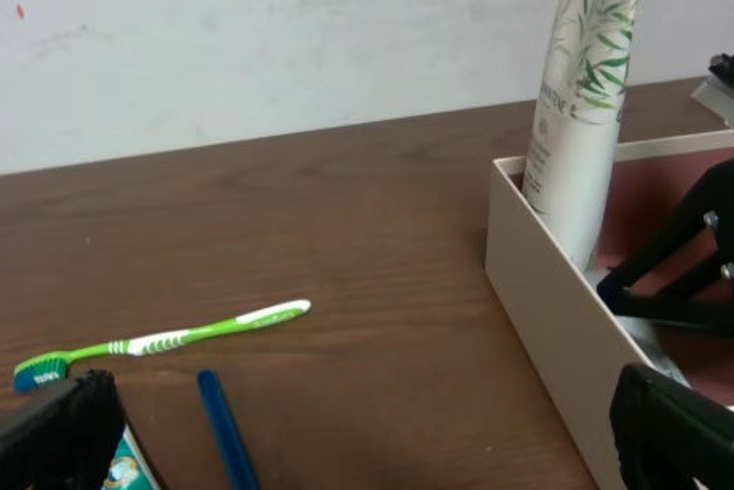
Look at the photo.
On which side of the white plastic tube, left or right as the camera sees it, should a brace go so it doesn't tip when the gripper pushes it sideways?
right
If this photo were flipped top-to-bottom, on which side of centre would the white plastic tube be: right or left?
right
